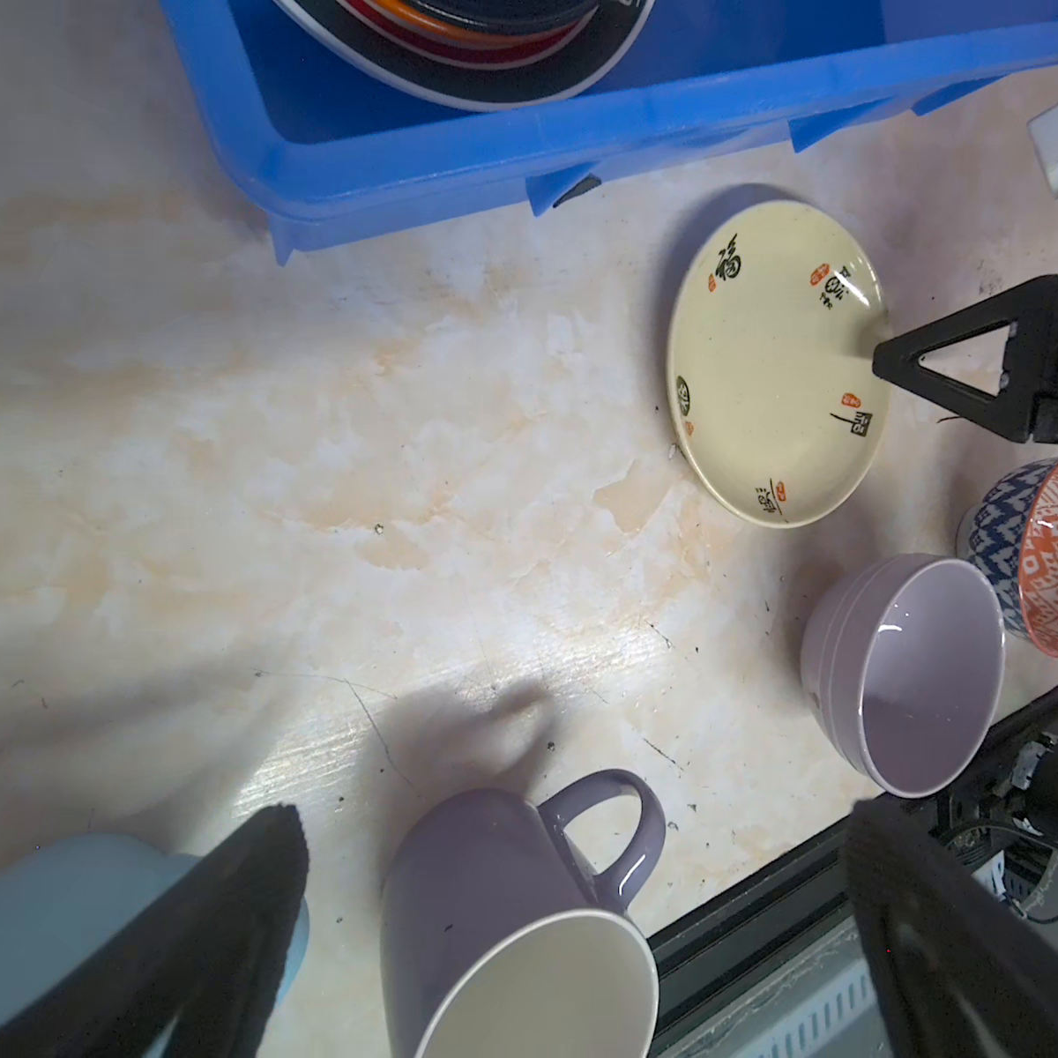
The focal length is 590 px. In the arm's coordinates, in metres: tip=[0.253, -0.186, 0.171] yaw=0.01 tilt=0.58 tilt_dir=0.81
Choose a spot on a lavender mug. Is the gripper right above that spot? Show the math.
Lavender mug: pixel (464, 979)
Where the gripper would land: (393, 620)
Gap right in the picture ≈ 0.005 m
Gap up in the picture ≈ -0.083 m
Picture right, in the arm's axes = (cos(yaw), sin(yaw)) = (cos(0.01), sin(0.01)) = (1.000, 0.010)
Picture up, in the arm's axes = (-sin(yaw), cos(yaw)) = (-0.010, 1.000)
Move = gap right * picture right + gap up * picture up = 0.005 * (1.000, 0.010) + (-0.083) * (-0.010, 1.000) = (0.006, -0.083) m
New position = tip + move = (0.253, -0.186) + (0.006, -0.083) = (0.259, -0.269) m
Distance to move = sqrt(0.006^2 + (-0.083)^2) = 0.083 m
Lined up (within 0.02 m)? 0.083 >= 0.02, so no
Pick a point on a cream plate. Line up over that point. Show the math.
Cream plate: pixel (775, 391)
Where the gripper would land: (393, 620)
Gap right in the picture ≈ 0.202 m
Gap up in the picture ≈ 0.097 m
Picture right, in the arm's axes = (cos(yaw), sin(yaw)) = (cos(0.01), sin(0.01)) = (1.000, 0.010)
Picture up, in the arm's axes = (-sin(yaw), cos(yaw)) = (-0.010, 1.000)
Move = gap right * picture right + gap up * picture up = 0.202 * (1.000, 0.010) + 0.097 * (-0.010, 1.000) = (0.201, 0.099) m
New position = tip + move = (0.253, -0.186) + (0.201, 0.099) = (0.454, -0.087) m
Distance to move = sqrt(0.201^2 + 0.099^2) = 0.224 m
Lined up already (within 0.02 m)? 0.224 >= 0.02, so no
